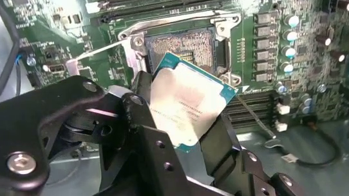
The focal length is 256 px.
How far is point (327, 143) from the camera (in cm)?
24.2
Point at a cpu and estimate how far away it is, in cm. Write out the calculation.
Location: (187, 103)
Opposite edges: (151, 84), (213, 123)
Size in pixels = sqrt((213 - 151)^2 + (123 - 84)^2) = 73 px
Physical size: about 4.3 cm
Depth = focal length * physical size / size in pixels = 256 * 4.3 / 73 = 15.1 cm
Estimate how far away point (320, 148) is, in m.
0.240
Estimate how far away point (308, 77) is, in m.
0.240
